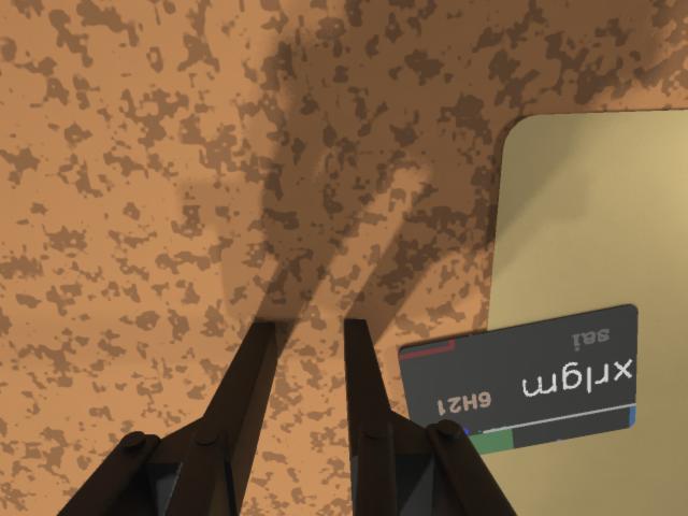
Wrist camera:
camera depth of the card at (529,380) ... 5.9 in
camera depth of the spot at pixel (546,59) ... 4.6 in
camera depth of the spot at pixel (19,22) ... 4.4 in
camera depth of the spot at pixel (518,317) ... 5.6 in
camera depth of the spot at pixel (6,53) ... 4.5 in
camera depth of the spot at pixel (253,495) ... 6.5 in
depth at the spot at pixel (542,182) ... 5.0 in
